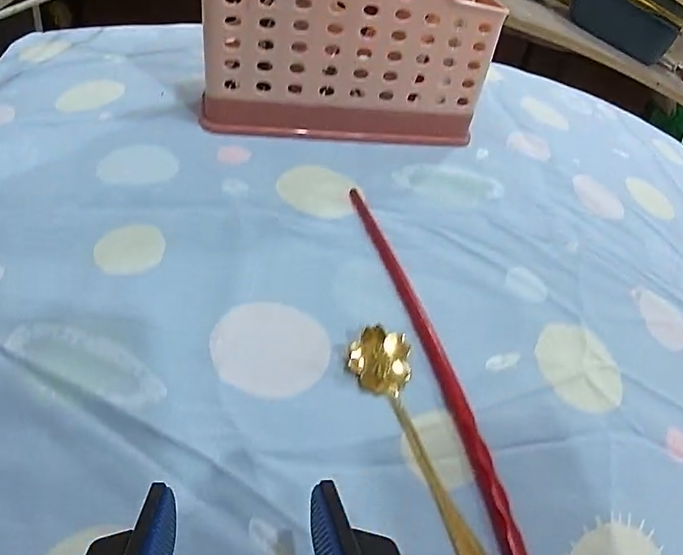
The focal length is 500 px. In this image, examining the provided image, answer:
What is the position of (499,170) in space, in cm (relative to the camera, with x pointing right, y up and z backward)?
(10.9, 7.5, -32.5)

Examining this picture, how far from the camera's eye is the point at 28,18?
1.641 feet

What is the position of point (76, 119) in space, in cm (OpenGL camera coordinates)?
(-17.2, 11.5, -29.5)

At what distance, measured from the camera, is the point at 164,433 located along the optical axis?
163 millimetres

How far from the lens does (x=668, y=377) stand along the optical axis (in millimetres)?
234

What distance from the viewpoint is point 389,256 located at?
24.3 cm

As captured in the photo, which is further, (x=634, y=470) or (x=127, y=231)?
(x=127, y=231)

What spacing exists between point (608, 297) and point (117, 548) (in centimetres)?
27.5

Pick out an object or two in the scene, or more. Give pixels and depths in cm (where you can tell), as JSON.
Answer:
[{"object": "spotted blue tablecloth", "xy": [46, 341], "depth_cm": 17.8}, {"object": "red chopstick", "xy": [461, 414], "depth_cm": 19.2}, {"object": "pink perforated utensil caddy", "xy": [339, 31], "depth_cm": 26.5}, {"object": "gold spoon", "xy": [412, 422], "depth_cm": 18.7}, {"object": "blue tub", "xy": [623, 6]}]

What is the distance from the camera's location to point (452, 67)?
29.4 centimetres

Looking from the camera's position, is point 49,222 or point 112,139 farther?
point 112,139

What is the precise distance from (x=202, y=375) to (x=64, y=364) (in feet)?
0.186

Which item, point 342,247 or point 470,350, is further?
point 342,247

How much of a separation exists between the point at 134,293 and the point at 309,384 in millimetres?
86

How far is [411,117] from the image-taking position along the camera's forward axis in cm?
31.6

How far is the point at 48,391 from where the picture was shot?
16.3 cm

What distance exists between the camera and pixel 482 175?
314 millimetres

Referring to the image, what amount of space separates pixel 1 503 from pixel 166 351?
8.8 cm
